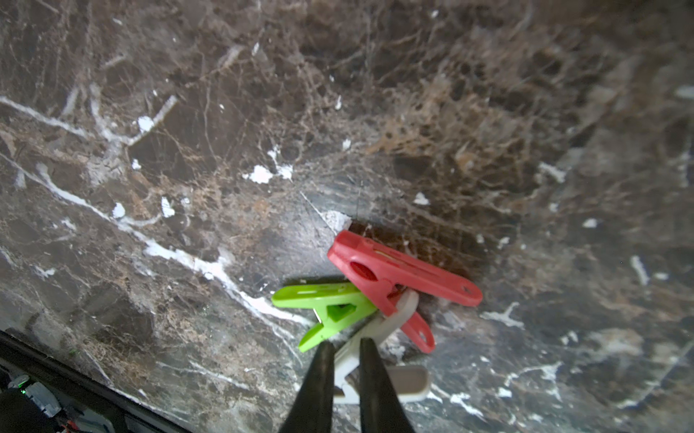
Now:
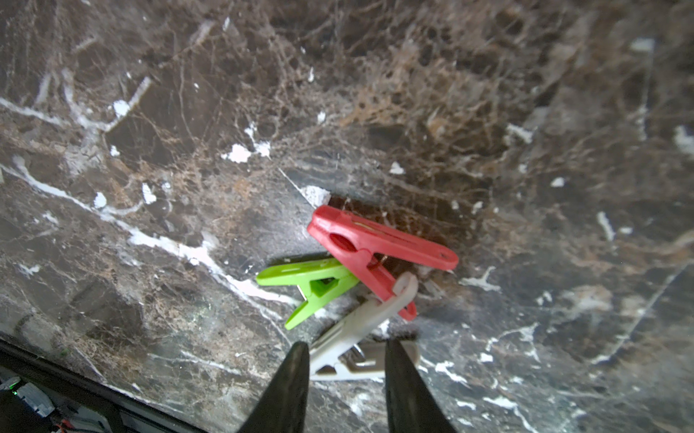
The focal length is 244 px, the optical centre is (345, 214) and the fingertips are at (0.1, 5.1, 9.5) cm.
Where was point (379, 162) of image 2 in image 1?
[403, 191]
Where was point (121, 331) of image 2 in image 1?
[131, 338]
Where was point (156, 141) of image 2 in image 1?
[178, 157]
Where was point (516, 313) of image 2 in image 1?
[539, 350]
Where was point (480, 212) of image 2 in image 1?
[506, 248]
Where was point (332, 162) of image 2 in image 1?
[355, 188]
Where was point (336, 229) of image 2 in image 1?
[357, 258]
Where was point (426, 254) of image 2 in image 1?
[449, 289]
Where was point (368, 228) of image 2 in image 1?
[389, 258]
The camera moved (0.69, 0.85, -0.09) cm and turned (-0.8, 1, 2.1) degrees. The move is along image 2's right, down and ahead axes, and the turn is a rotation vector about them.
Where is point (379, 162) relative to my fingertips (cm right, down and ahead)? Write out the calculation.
Same point in image 1: (403, 191)
Lens distortion: small
Without the rotation = (403, 191) rotated by (0.8, -1, -2.1) degrees = (398, 186)
Shift in y = 186 − 162 = 24 px
Pixels from centre = 186 − 214 = -28 px
Depth = (focal length × move down − pixels from centre × move ahead) / shift = (244 × 0.85 − (-28) × (-0.09)) / 24 = (207.4 − 2.52) / 24 = 204.88 / 24 = 8.5 cm
Right of the camera = (x − centre x) × depth / focal length = (379 − 345) × 8.5 / 244 = 1.2 cm
Down from the camera = (y − centre y) × depth / focal length = (162 − 214) × 8.5 / 244 = -1.8 cm
From the fingertips = (right, down, depth) − fingertips = (1.2, -1.8, 8.5) − (0.1, 5.1, 9.5) = (1.1, -6.9, -1.0) cm
Between the fingers? no
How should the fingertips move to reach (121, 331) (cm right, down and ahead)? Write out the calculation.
Same point in image 1: (131, 338)
Lens distortion: small
Without the rotation = (131, 338) rotated by (0.8, -1, -2.1) degrees = (130, 343)
Shift in y = 343 − 331 = 12 px
Pixels from centre = 343 − 214 = 129 px
Depth = (focal length × move down − pixels from centre × move ahead) / shift = (244 × 0.85 − 129 × (-0.09)) / 12 = (207.4 − (-11.61)) / 12 = 219.01 / 12 = 18.3 cm
Right of the camera ≈ -17.0 cm
Down from the camera ≈ 8.2 cm
From the fingertips = (right, down, depth) − fingertips = (-17.0, 8.2, 18.3) − (0.1, 5.1, 9.5) = (-17.1, 3.1, 8.8) cm
Between the fingers? no
